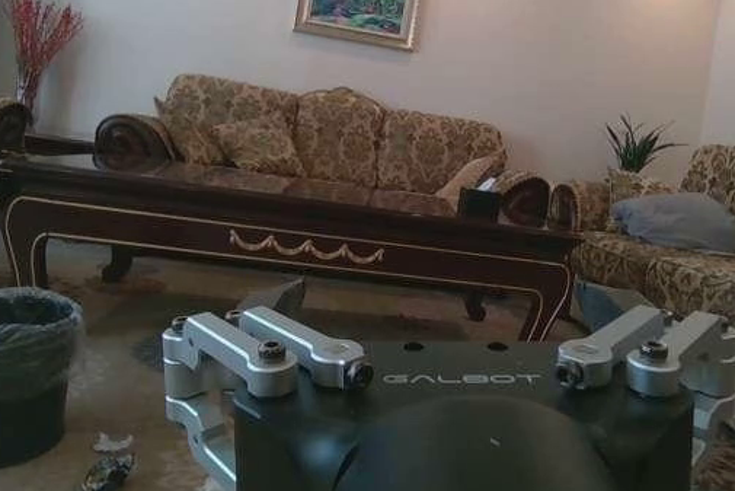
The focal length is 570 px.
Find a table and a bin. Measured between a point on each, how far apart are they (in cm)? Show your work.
Table: pixel (291, 225), depth ≈ 159.8 cm
Bin: pixel (12, 370), depth ≈ 98.6 cm
Difference in the image plane ≈ 40.7 cm
Depth difference = 159.8 - 98.6 = 61.2 cm
Total distance = sqrt(difference in the image plane^2 + depth difference^2) = sqrt(40.7^2 + 61.2^2) = 73.5 cm
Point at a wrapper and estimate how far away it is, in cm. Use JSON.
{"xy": [105, 474], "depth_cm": 96.0}
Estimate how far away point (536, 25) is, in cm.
373.8
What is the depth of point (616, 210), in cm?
233.0
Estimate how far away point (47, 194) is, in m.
1.50
